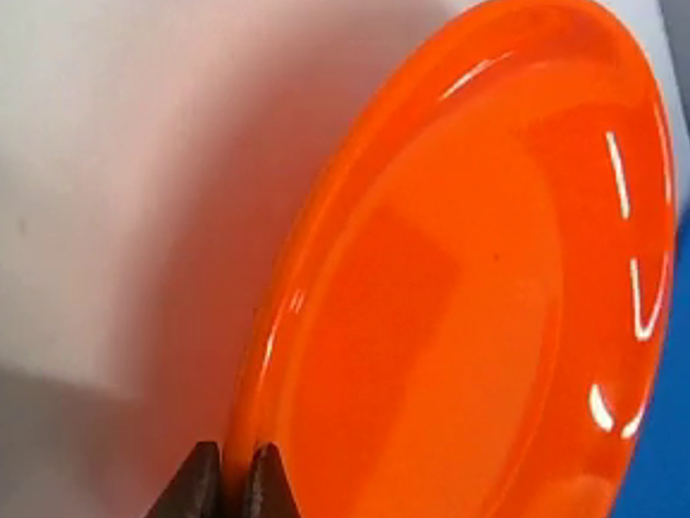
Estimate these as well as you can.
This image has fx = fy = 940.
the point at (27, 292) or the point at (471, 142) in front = the point at (27, 292)
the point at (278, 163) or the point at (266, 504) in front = the point at (266, 504)
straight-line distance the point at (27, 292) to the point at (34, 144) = 0.8 inches
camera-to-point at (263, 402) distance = 5.1 inches
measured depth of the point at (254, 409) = 5.1 inches
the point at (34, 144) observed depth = 4.9 inches
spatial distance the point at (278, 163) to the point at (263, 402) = 2.3 inches
